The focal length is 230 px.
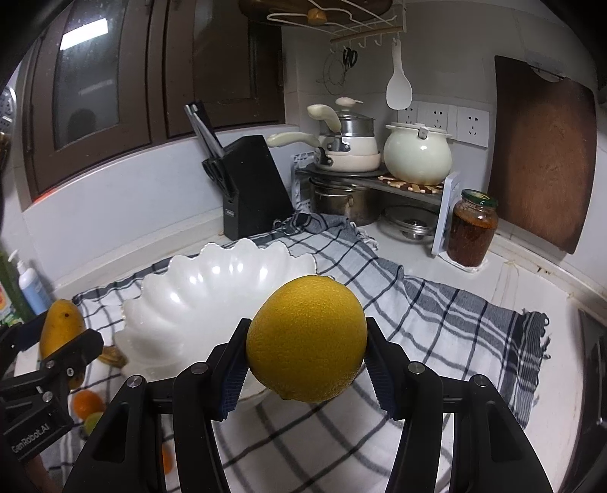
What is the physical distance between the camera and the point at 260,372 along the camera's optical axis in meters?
0.086

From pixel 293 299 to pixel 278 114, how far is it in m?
0.699

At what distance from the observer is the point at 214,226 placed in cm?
55.1

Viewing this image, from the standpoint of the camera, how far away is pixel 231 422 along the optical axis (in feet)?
0.629

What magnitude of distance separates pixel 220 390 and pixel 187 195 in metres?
0.532

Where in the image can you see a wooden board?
(543, 152)

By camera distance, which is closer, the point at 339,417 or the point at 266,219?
the point at 339,417

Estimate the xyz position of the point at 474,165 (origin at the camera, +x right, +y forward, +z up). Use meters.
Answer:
(0.402, 0.420, 0.229)

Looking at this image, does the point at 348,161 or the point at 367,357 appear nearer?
the point at 367,357

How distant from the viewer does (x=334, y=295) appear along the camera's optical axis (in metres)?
0.097

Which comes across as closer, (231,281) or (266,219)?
(231,281)

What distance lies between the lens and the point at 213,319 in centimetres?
31.9

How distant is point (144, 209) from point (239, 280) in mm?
304

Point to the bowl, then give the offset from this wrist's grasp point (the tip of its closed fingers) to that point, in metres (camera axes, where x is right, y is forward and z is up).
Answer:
(213, 288), offset (-0.152, 0.224, -0.008)

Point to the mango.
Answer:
[61,328]

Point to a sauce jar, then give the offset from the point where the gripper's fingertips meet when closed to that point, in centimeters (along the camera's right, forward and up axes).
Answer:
[470, 231], offset (31.3, 23.8, 9.3)

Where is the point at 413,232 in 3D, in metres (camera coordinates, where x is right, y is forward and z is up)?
(0.221, 0.449, 0.060)

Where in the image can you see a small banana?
(112,357)

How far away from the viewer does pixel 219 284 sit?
35.9cm

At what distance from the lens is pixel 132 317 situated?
9.63 inches

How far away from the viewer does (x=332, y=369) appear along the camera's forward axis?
8.2 cm

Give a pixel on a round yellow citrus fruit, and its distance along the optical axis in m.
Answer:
[307,339], 0.084 m

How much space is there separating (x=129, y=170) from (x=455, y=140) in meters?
0.752
